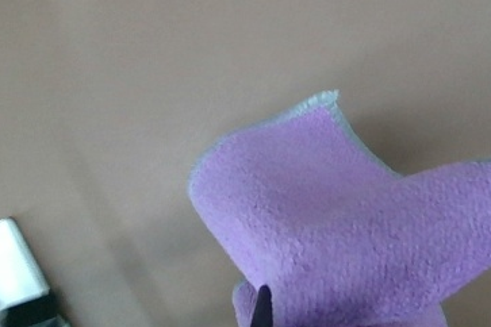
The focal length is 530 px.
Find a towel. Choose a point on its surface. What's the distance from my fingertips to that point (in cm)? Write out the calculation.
Where the fingertips would meet: pixel (289, 311), depth ≈ 16.4 cm
Towel: pixel (357, 246), depth ≈ 14.2 cm
Ahead = object depth - fingertip depth = 14.2 - 16.4 = -2.2 cm
Right of the fingertips ≈ 2.0 cm
Down from the fingertips ≈ -2.6 cm
Straight-line distance = √(ahead² + right² + down²) = √((-2.2)² + 2.0² + (-2.6)²) = 3.9 cm
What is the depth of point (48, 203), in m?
0.611
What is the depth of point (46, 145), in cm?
59.7
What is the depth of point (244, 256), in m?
0.156
